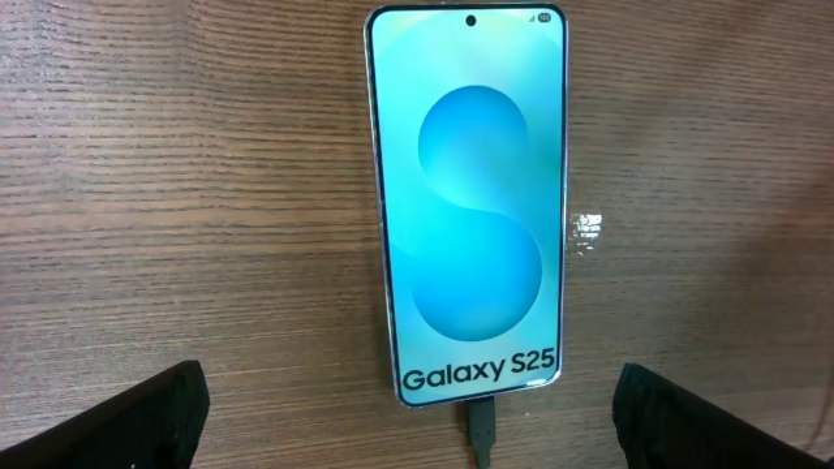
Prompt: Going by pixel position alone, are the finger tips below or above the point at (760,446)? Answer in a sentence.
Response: The finger tips appear above the point at (760,446) in the picture.

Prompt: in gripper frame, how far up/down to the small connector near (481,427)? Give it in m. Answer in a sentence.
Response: The up/down offset of the small connector near (481,427) from the tool axis, in the tool frame, is 0.082 meters down.

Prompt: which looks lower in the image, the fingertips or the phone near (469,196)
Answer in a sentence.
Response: The fingertips are lower in the image.

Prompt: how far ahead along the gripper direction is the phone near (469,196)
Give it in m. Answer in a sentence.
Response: In the pointing direction, the distance still to close between the jaws and the phone near (469,196) is 0.072 meters.

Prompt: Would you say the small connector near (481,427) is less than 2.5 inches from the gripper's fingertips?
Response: no

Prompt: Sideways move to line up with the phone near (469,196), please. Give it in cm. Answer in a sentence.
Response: Relative to the jaws, the side-to-side position of the phone near (469,196) is 1.9 centimeters to the right.

